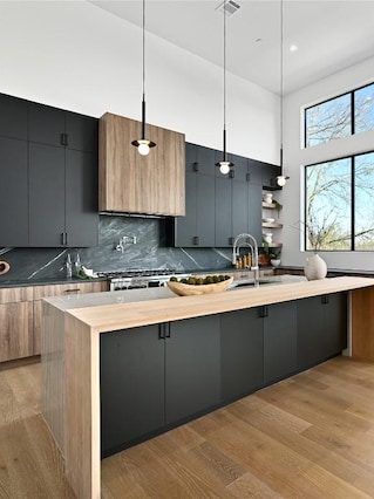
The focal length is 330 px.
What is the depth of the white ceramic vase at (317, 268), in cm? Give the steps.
Endpoints: (315, 253), (315, 280)
Actual span ≈ 27.6 cm
Span in pixels = 280 - 253 = 27 px
Distance = focal length × actual span / span in pixels = 330 × 27.6 / 27 = 337.3 cm
